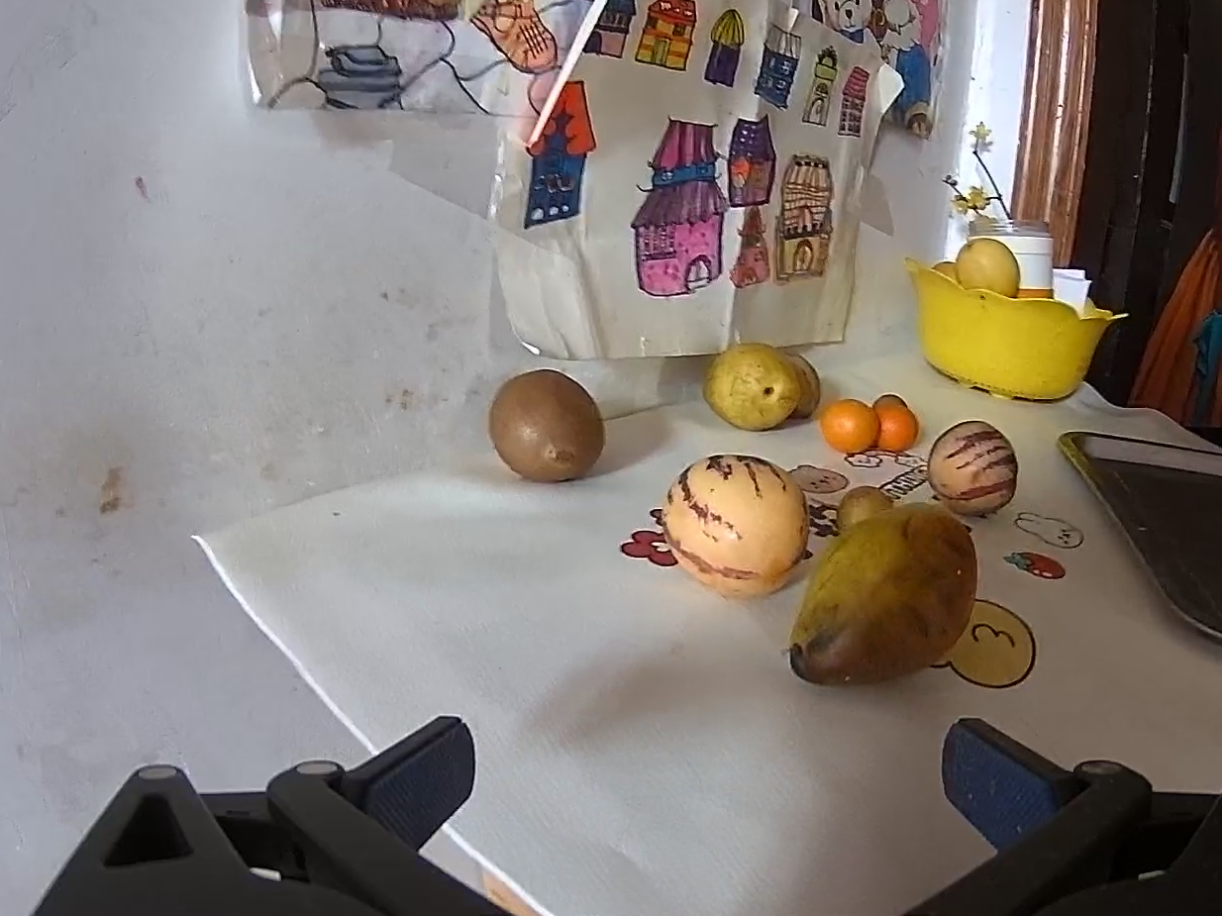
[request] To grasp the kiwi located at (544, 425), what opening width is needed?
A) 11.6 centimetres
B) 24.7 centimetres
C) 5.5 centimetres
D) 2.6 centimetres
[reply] C)
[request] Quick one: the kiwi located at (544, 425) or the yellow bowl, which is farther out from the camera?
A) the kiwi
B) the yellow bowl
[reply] B)
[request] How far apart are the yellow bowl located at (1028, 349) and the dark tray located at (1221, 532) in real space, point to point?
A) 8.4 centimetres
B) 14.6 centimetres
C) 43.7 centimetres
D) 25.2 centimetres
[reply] D)
